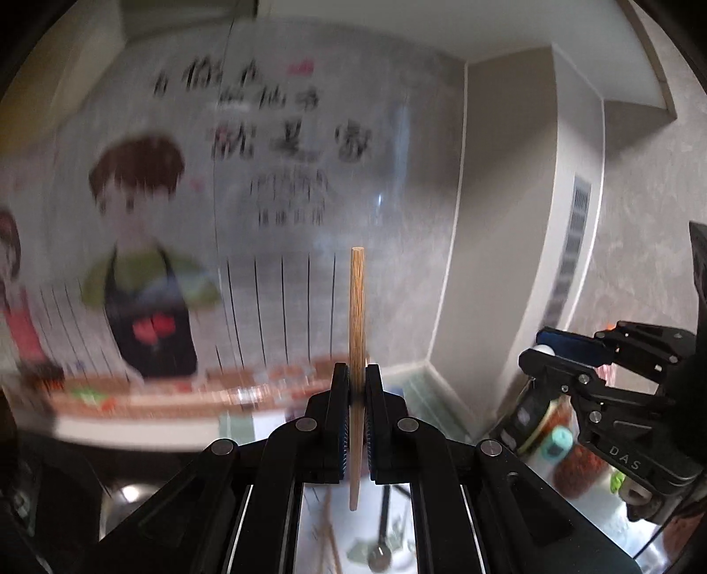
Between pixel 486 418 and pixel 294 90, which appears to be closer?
pixel 294 90

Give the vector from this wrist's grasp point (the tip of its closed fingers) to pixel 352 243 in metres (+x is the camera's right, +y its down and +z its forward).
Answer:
(-0.003, -0.120, 0.284)

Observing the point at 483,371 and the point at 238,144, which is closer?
the point at 238,144

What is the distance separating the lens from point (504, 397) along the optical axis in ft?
1.40

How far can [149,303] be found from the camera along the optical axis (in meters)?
0.33

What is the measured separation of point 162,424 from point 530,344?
2.294ft

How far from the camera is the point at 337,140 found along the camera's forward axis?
1.105 ft

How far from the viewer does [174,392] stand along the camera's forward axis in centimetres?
41.0

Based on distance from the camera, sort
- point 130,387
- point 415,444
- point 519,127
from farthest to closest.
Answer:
1. point 130,387
2. point 519,127
3. point 415,444

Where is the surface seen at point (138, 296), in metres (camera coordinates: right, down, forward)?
(-0.333, -0.003, 0.322)

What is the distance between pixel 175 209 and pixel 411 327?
1.522 ft

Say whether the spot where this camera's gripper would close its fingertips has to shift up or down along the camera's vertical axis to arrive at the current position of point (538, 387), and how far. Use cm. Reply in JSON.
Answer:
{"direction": "down", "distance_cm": 10.0}

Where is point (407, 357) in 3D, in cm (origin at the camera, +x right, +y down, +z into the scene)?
(11.3, 12.7, 56.7)

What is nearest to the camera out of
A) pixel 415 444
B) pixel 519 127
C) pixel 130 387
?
pixel 415 444

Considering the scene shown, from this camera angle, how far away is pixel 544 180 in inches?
10.58

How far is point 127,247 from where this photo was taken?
288 millimetres

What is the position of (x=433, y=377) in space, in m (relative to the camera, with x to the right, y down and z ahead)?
(0.170, 0.172, 0.554)

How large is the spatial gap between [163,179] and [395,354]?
1.703 feet

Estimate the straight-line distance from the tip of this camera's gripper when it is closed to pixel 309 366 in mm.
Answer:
378

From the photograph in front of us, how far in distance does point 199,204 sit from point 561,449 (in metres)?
0.65

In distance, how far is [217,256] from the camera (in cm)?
35.0

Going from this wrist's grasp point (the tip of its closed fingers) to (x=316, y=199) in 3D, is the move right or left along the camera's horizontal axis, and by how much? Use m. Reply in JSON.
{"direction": "left", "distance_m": 0.054}

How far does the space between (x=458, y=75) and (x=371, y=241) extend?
13.98 inches

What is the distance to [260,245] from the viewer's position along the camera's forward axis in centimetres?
36.6

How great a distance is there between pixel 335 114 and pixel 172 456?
0.62 metres

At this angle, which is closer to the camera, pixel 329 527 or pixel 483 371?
pixel 329 527

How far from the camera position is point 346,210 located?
388mm
